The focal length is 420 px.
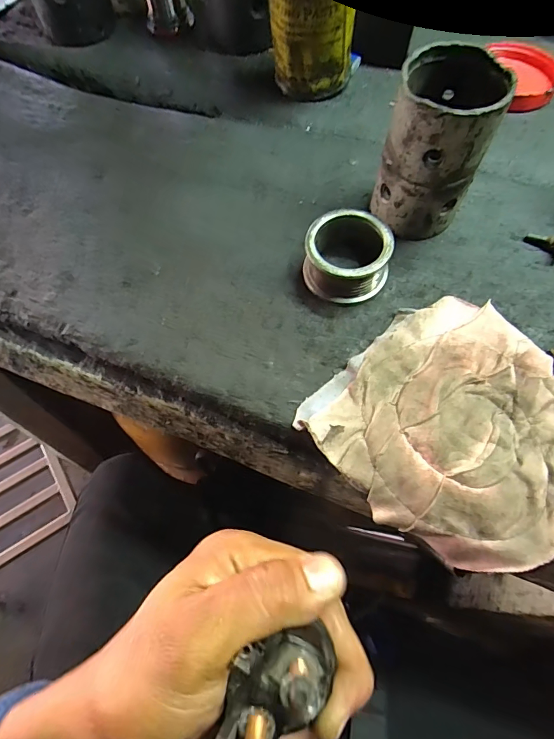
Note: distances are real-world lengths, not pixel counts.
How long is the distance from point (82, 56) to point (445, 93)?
39.9 cm

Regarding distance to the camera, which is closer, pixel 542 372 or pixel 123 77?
pixel 542 372

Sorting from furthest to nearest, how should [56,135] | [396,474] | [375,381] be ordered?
[56,135]
[375,381]
[396,474]

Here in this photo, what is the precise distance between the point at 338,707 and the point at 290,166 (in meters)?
0.382

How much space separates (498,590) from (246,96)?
0.602m

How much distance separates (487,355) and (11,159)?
0.458 m

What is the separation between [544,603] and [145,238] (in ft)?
1.585

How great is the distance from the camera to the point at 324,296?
1.028 ft

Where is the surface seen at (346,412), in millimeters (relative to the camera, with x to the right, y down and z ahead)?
(45, 28, 267)

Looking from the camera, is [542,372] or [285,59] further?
[285,59]

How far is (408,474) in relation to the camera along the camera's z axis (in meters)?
0.242

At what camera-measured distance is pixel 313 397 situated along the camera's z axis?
274 mm

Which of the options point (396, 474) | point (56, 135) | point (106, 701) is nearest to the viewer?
point (106, 701)

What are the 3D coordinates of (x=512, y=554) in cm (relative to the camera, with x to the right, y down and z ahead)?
(13.1, 10.3, 23.1)

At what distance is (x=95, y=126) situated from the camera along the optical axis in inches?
16.31

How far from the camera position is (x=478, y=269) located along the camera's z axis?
1.060ft

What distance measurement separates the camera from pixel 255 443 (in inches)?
11.65

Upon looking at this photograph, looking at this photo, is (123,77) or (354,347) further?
(123,77)

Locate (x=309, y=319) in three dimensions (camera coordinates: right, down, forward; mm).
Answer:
(24, -37, 309)

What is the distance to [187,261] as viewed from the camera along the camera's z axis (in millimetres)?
339

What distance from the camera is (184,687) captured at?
15.1 cm

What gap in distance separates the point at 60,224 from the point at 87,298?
0.092m

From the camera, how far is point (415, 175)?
0.924 feet
